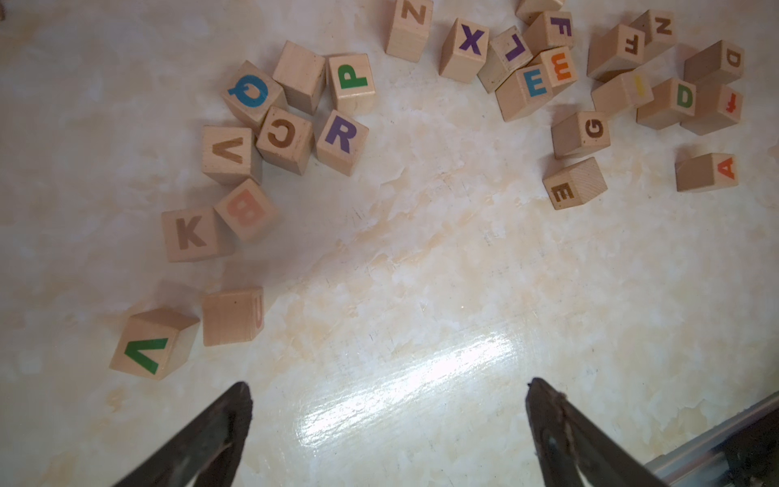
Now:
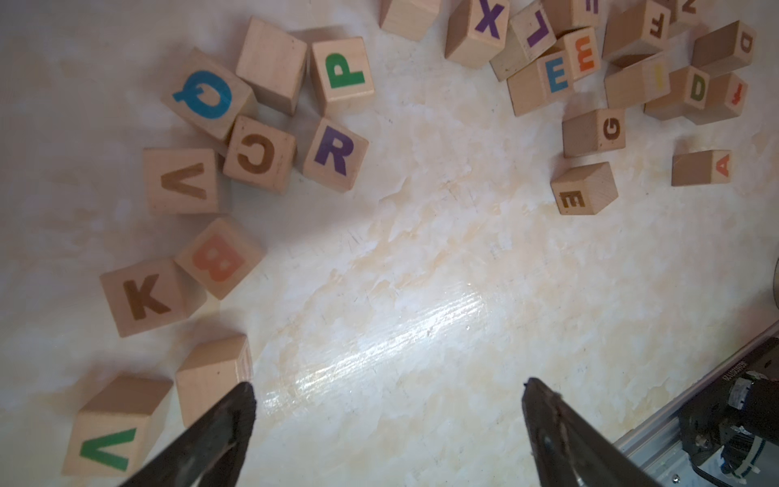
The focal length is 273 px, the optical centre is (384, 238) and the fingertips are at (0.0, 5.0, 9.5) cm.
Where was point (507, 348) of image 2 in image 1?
[504, 336]
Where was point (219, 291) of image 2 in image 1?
[243, 237]
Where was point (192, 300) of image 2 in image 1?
[224, 247]
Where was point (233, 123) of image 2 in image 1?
[267, 111]
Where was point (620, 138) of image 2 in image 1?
[604, 137]
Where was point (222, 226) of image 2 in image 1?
[252, 186]
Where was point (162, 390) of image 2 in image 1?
[191, 320]
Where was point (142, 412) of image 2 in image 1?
[174, 327]
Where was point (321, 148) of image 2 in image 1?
[331, 131]
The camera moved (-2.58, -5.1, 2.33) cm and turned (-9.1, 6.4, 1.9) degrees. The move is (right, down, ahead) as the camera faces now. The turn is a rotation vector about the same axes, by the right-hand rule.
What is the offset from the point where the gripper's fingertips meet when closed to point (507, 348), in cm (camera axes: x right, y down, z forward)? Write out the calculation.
Same point in image 1: (504, 336)
Lens distortion: small
Without the rotation = (504, 336) rotated by (9.1, -6.4, -1.9) degrees = (467, 283)
Parallax in y = 283 - 348 = -65 px
Pixels from centre = 283 - 238 = 45 px
Depth = (focal length · move down - pixels from centre · move ahead) / parallax = (273 · (-5.1) - 45 · 2.33) / (-65) = (-1392.3 - 104.85) / (-65) = -1497.15 / (-65) = 23.0 cm
Right of the camera ≈ 10.5 cm
Down from the camera ≈ 8.8 cm
Offset = (right, down, depth) - fingertips = (10.5, 8.8, 23.0) - (0.0, 5.0, 9.5) = (10.5, 3.8, 13.5) cm
Between the fingers? no
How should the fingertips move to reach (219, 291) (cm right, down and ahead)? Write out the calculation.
Same point in image 1: (243, 237)
Lens distortion: small
Without the rotation = (243, 237) rotated by (9.1, -6.4, -1.9) degrees = (199, 197)
Parallax in y = 197 - 291 = -94 px
Pixels from centre = 197 - 238 = -41 px
Depth = (focal length · move down - pixels from centre · move ahead) / parallax = (273 · (-5.1) - (-41) · 2.33) / (-94) = (-1392.3 - (-95.53)) / (-94) = -1296.77 / (-94) = 13.8 cm
Right of the camera ≈ -8.4 cm
Down from the camera ≈ 2.5 cm
Offset = (right, down, depth) - fingertips = (-8.4, 2.5, 13.8) - (0.0, 5.0, 9.5) = (-8.4, -2.5, 4.3) cm
Between the fingers? no
